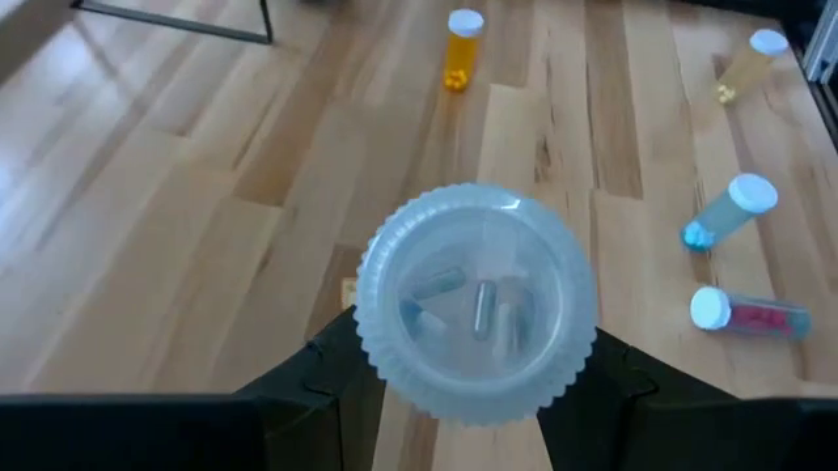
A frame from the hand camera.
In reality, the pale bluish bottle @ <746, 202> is 2.4 centimeters wide.
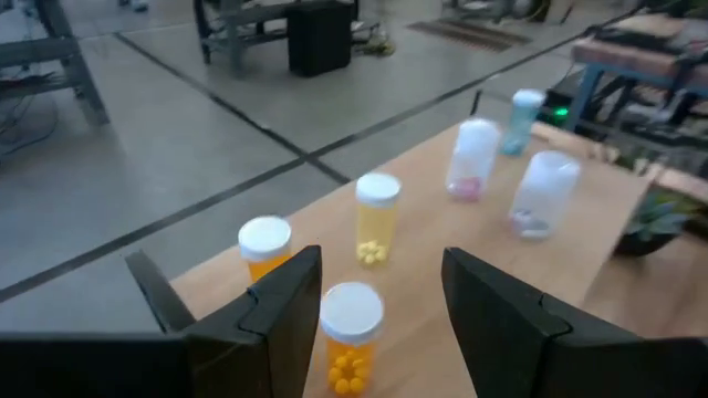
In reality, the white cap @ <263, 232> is 2.7 centimeters wide.
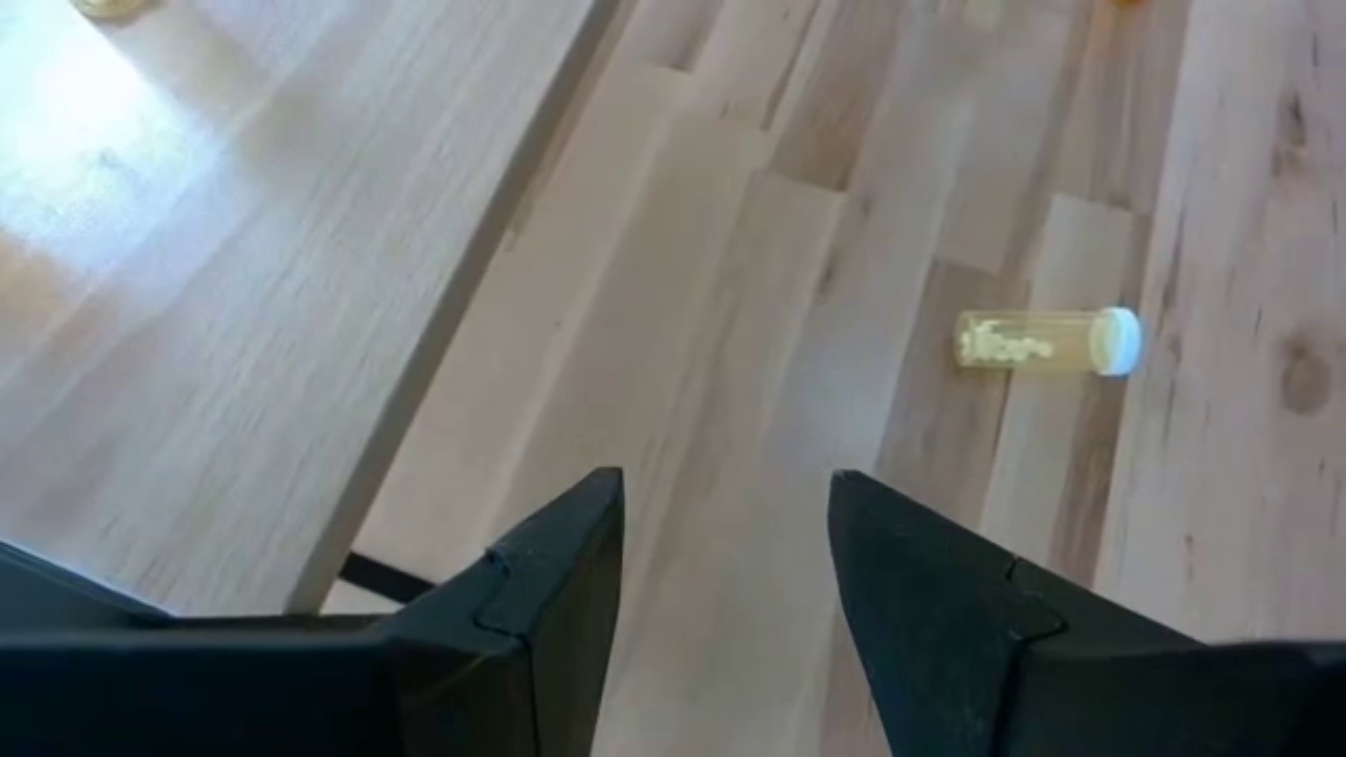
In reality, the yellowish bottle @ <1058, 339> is 2.4 centimeters wide.
